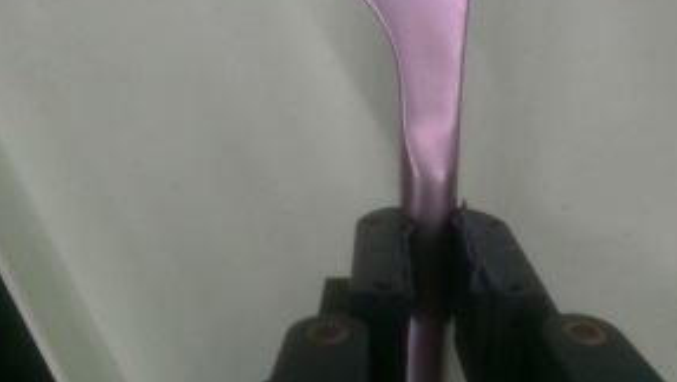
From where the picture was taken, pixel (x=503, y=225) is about 9.1 centimetres away.
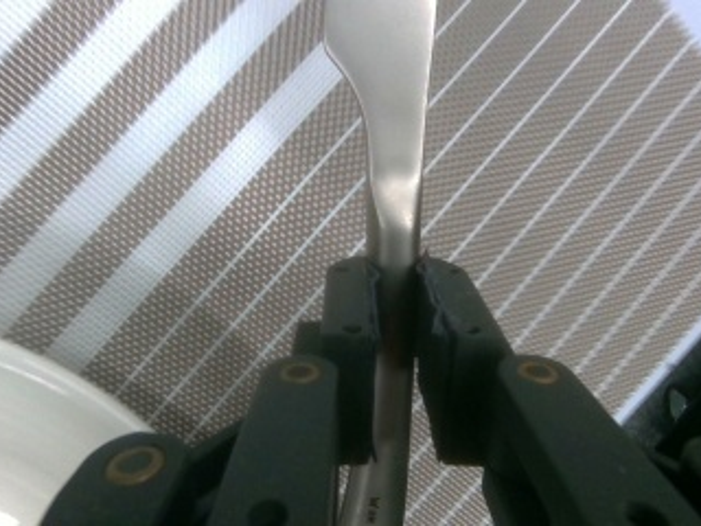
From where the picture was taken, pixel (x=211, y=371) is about 15.4 centimetres away.
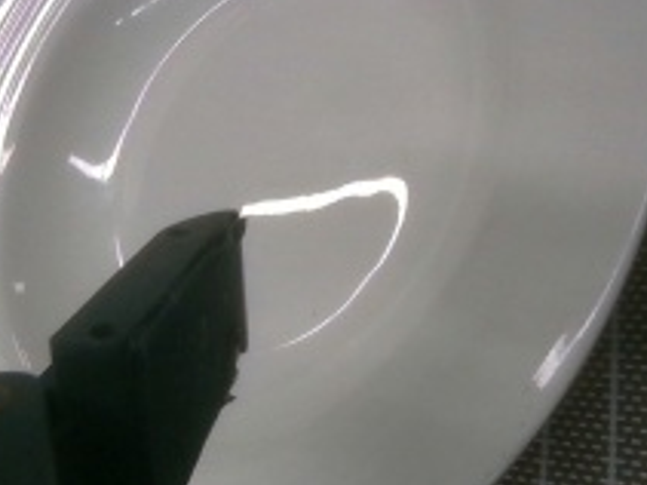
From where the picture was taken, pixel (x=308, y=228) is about 17.3 centimetres away.
